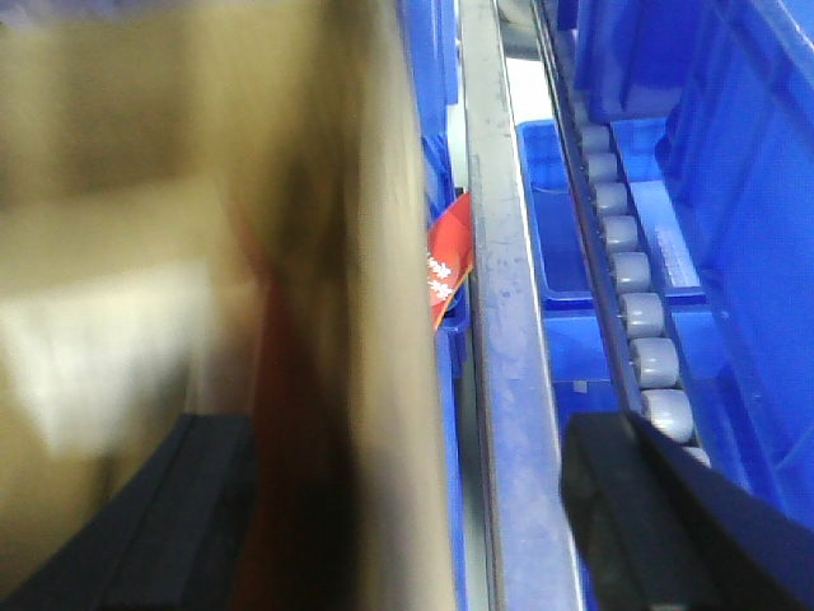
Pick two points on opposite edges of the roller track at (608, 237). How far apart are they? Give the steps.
Real size ≈ 4.2 cm
Edge pixels: (583, 244), (642, 228)
Apparent size = √((642 - 583)² + (244 - 228)²) = 61 px
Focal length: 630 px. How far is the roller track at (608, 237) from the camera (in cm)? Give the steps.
Distance from the camera = focal length × real size / apparent size = 630 × 4.2 / 61 = 43.4 cm
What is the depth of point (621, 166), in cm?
49.8
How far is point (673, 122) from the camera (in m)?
0.490
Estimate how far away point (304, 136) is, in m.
0.323
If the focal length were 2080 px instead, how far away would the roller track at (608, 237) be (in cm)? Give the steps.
Distance from the camera = focal length × real size / apparent size = 2080 × 4.2 / 61 = 143.2 cm
